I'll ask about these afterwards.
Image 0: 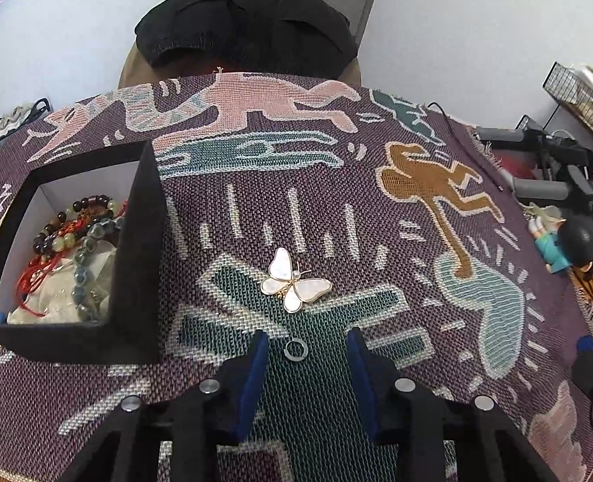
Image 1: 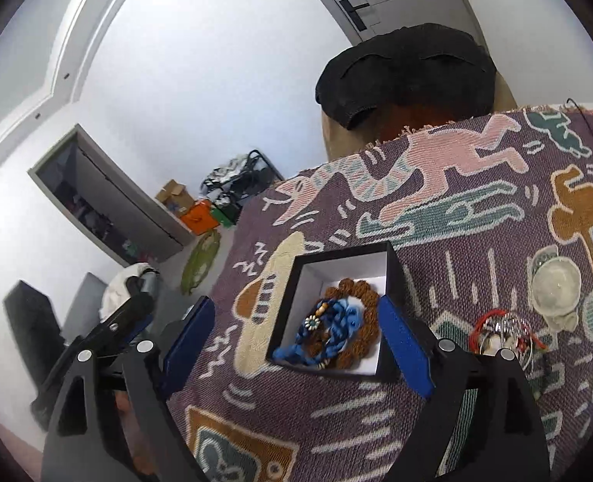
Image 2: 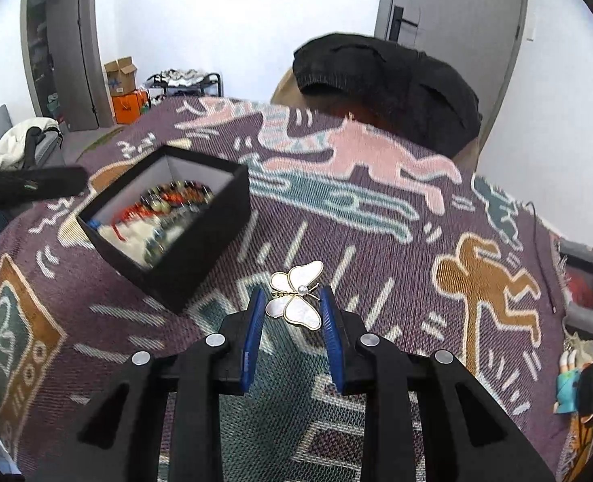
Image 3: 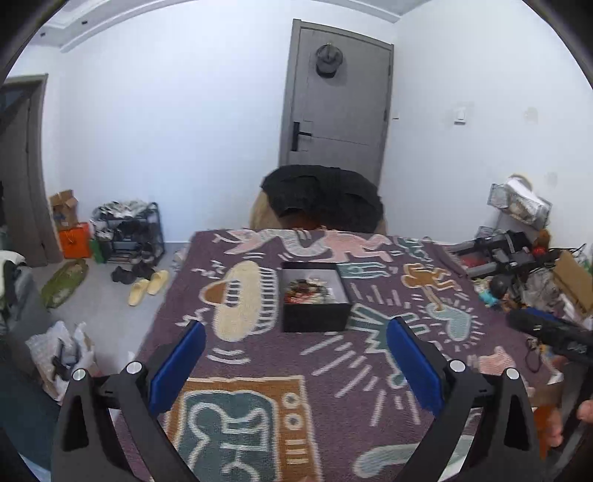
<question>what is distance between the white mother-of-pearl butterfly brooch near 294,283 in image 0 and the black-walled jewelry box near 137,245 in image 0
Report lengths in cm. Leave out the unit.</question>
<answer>9.1</answer>
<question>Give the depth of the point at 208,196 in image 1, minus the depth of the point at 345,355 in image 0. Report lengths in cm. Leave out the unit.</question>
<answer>192.8</answer>
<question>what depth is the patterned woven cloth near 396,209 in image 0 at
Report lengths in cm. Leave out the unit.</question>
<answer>22.5</answer>
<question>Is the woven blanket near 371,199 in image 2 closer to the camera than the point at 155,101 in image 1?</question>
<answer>yes</answer>
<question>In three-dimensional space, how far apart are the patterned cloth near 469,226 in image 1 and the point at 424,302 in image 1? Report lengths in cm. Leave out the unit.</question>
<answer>9.9</answer>
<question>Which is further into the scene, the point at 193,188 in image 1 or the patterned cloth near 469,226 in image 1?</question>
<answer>point at 193,188 in image 1</answer>
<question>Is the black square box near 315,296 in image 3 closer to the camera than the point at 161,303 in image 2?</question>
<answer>no</answer>
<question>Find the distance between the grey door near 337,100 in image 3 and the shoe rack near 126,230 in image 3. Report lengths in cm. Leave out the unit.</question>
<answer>201.8</answer>
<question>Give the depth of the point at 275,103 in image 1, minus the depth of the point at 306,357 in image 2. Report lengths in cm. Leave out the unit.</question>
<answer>131.7</answer>
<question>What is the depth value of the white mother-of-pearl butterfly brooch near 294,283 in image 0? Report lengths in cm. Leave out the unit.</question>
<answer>16.0</answer>
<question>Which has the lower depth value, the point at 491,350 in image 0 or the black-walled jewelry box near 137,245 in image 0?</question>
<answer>black-walled jewelry box near 137,245 in image 0</answer>
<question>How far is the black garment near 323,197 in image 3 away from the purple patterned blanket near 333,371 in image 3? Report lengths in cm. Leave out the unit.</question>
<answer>65.5</answer>
